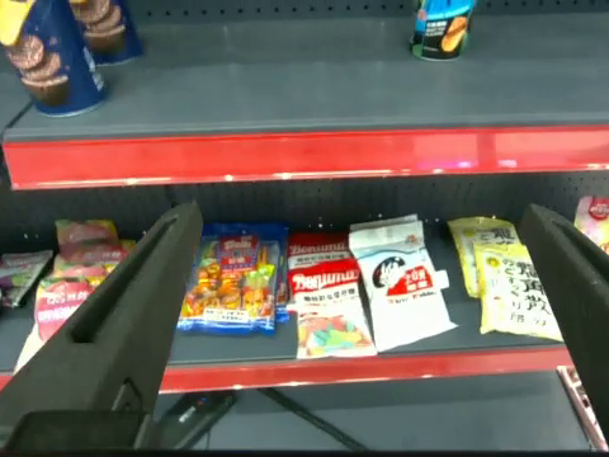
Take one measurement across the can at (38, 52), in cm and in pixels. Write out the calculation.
Actual size ≈ 6.0 cm
Opposite edges: (14, 65), (79, 32)
Apparent size = sqrt((79 - 14)^2 + (65 - 32)^2) = 73 px
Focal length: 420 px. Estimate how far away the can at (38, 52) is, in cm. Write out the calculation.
Distance = focal length * actual size / apparent size = 420 * 6.0 / 73 = 34.5 cm
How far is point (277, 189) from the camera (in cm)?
79.2
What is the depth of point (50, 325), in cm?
70.0
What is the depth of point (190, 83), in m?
0.430
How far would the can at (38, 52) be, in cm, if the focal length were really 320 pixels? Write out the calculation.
Distance = focal length * actual size / apparent size = 320 * 6.0 / 73 = 26.3 cm
